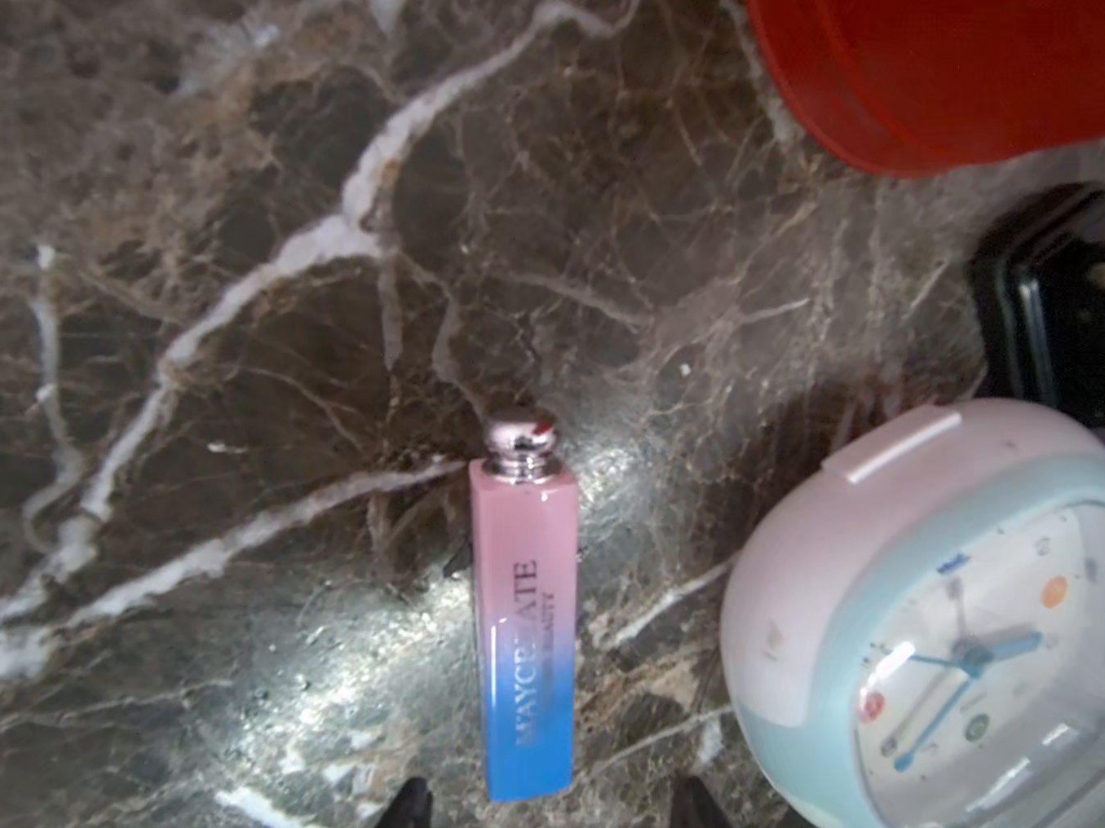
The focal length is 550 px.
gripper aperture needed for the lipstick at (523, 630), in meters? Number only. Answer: 0.020
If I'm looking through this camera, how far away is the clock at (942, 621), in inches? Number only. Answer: 5.0
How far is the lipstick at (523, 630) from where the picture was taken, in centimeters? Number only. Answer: 11.1
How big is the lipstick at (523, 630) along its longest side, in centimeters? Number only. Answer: 8.0
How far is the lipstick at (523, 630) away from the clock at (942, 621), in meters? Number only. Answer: 0.097
